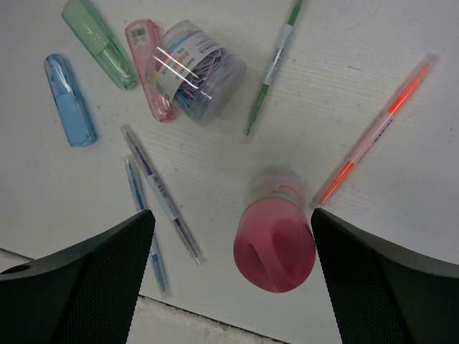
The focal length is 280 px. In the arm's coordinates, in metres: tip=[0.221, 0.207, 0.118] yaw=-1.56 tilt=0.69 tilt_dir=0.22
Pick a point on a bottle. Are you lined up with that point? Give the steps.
Bottle: pixel (275, 247)
Where the gripper would land if lowered vertically: (254, 171)
Error right in the image ≈ 0.023 m
Error up in the image ≈ -0.013 m
Image right, in the arm's axes = (cos(yaw), sin(yaw)) = (cos(-1.56), sin(-1.56)) = (0.011, -1.000)
Image up, in the arm's axes = (-sin(yaw), cos(yaw)) = (1.000, 0.011)
Move = error right × image right + error up × image up = 0.023 × (0.011, -1.000) + (-0.013) × (1.000, 0.011) = (-0.013, -0.023) m
Target = tip + move = (0.221, 0.207) + (-0.013, -0.023) = (0.208, 0.184) m
Distance to move = √((-0.013)² + (-0.023)²) = 0.026 m
Lined up (within 0.02 m)? 0.026 ≥ 0.02, so no
